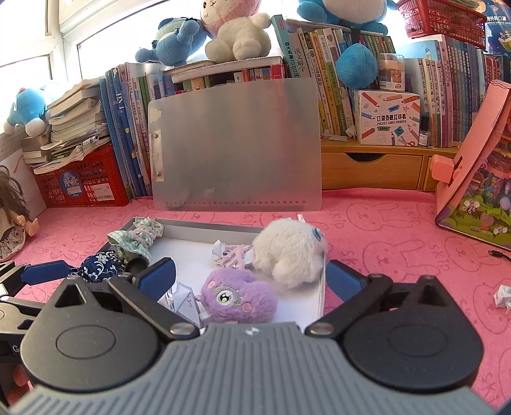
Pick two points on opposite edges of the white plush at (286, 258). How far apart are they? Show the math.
Actual span ≈ 6.9 cm
Edges: (274, 279), (307, 223)
Span in the image = √((307 − 274)² + (279 − 223)²) = 65 px
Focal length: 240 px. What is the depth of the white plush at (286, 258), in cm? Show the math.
Distance = focal length × actual span ÷ span in the image = 240 × 6.9 ÷ 65 = 25.5 cm
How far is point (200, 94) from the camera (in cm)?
37.8
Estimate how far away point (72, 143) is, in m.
0.392
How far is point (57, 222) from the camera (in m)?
0.443
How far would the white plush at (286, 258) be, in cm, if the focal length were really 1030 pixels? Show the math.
Distance = focal length × actual span ÷ span in the image = 1030 × 6.9 ÷ 65 = 109.3 cm
